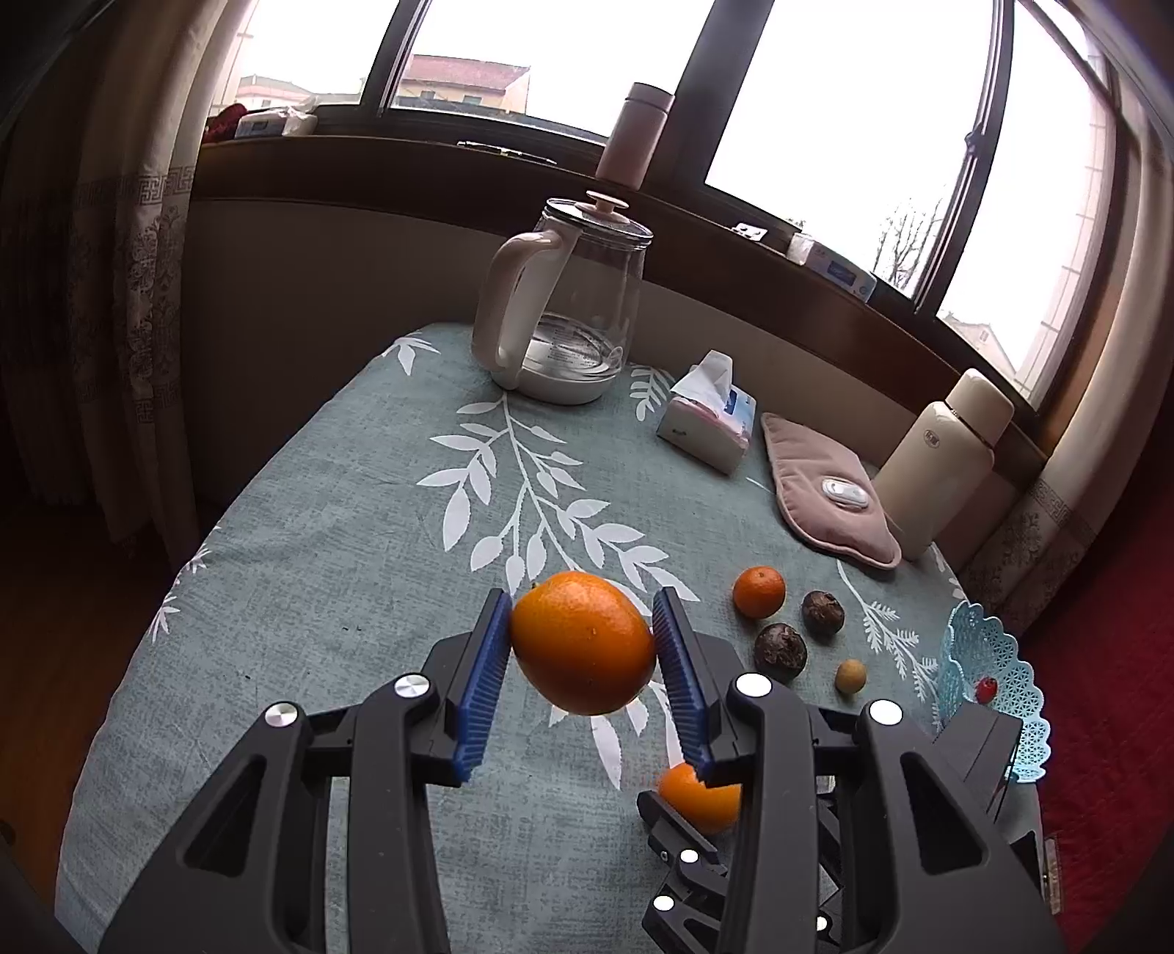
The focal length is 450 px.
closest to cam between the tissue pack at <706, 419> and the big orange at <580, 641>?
the big orange
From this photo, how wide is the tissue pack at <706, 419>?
9.3cm
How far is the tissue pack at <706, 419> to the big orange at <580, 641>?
36.7cm
